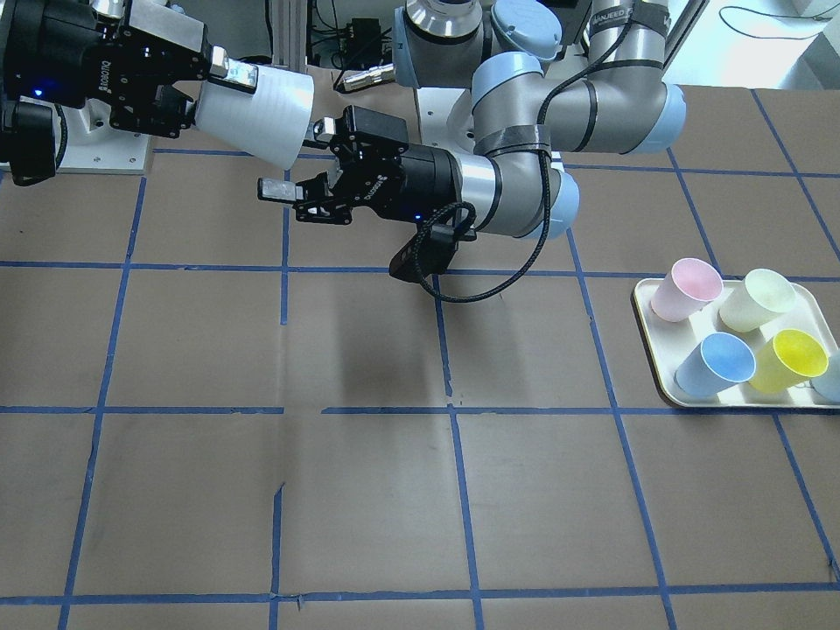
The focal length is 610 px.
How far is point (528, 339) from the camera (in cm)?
92.8
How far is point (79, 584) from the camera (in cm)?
73.2
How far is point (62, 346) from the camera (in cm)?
88.3
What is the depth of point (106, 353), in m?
0.883
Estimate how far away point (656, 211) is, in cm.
106.6
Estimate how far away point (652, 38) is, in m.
0.626
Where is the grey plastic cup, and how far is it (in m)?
(271, 125), 0.492 m
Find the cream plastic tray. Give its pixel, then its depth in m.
(773, 364), 0.849 m
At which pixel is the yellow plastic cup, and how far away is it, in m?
(790, 358), 0.882 m
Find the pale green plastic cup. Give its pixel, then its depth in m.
(763, 295), 0.924 m
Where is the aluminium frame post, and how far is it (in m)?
(289, 17), 1.090 m
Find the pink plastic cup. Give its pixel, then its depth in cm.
(690, 284), 93.8 cm
